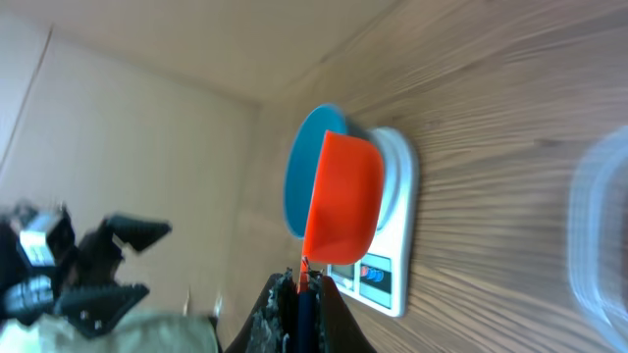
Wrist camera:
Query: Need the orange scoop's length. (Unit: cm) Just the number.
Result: 5.7
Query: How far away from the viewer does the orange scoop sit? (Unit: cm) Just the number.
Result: 12.7
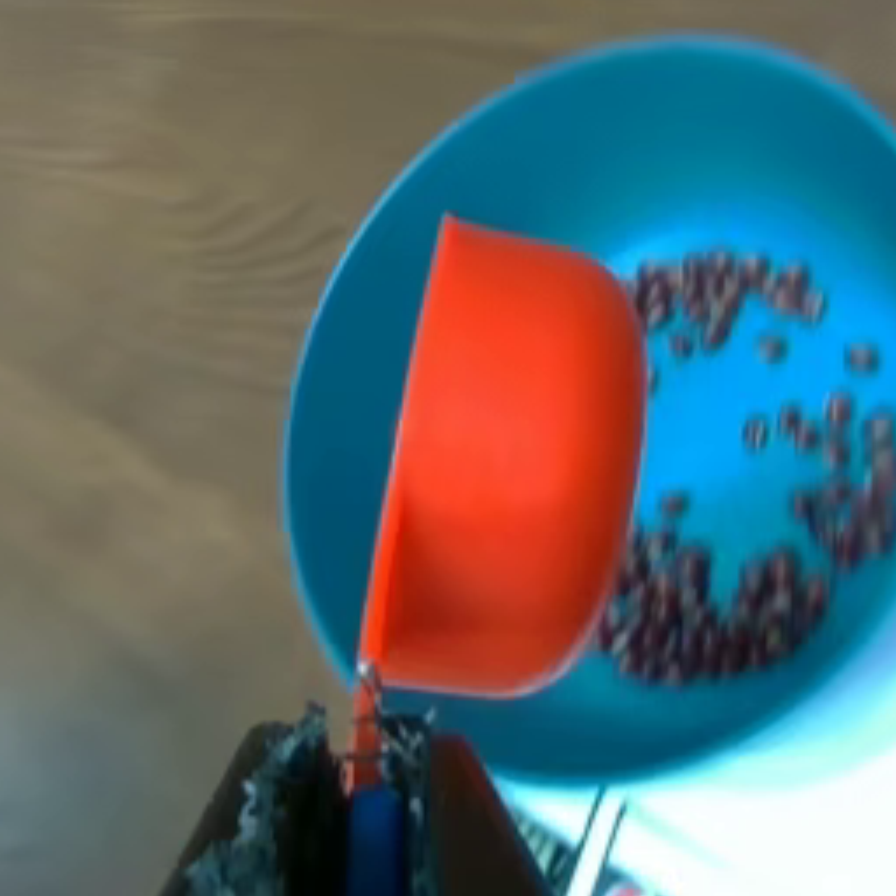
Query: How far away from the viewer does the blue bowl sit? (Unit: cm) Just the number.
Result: 28.1
